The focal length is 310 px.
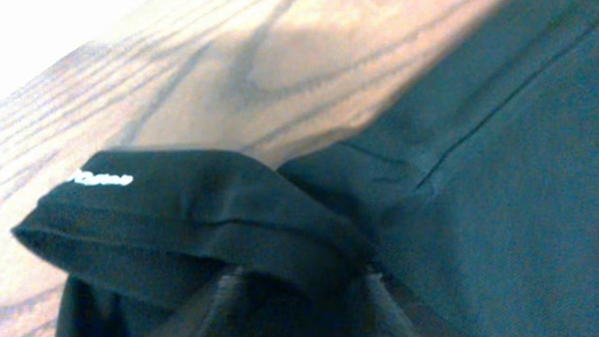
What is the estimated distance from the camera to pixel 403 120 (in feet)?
0.459

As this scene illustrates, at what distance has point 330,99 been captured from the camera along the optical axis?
156mm

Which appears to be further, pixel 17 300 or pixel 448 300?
pixel 17 300

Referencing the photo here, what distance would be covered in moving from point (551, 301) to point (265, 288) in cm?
10.4

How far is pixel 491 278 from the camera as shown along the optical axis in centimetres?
11.5

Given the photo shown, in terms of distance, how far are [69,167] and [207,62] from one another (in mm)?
96

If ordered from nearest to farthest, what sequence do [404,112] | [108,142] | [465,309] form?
[465,309]
[404,112]
[108,142]

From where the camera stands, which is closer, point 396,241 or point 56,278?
point 396,241

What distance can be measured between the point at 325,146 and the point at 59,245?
4.82 inches

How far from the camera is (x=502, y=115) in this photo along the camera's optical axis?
0.132 m

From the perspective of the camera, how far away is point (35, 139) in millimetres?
185

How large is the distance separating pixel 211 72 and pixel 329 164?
0.089 m

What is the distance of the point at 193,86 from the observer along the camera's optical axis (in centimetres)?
17.5

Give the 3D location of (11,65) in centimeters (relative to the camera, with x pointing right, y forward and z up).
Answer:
(-17.6, 19.2, 6.3)

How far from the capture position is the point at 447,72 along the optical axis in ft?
0.473

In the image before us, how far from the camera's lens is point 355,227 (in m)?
0.127

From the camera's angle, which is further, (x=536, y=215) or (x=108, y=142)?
(x=108, y=142)

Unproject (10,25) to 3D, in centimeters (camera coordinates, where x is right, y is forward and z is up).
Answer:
(-16.5, 18.0, 8.2)

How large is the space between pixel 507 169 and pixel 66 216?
0.184 meters

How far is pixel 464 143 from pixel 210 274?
11.6 centimetres

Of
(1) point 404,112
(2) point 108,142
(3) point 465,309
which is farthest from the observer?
(2) point 108,142

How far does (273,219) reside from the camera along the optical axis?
122mm

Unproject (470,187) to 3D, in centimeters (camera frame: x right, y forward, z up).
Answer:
(6.9, 12.5, -0.8)
